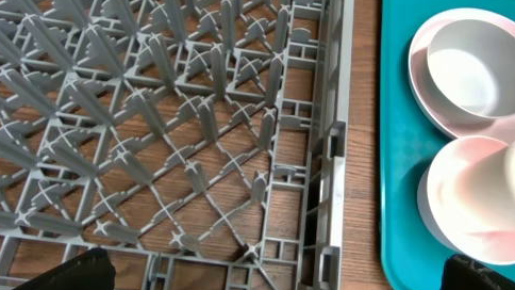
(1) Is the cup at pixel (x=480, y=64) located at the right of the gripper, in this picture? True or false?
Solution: True
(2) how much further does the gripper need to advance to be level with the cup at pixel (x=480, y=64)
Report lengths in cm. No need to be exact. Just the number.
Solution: 35
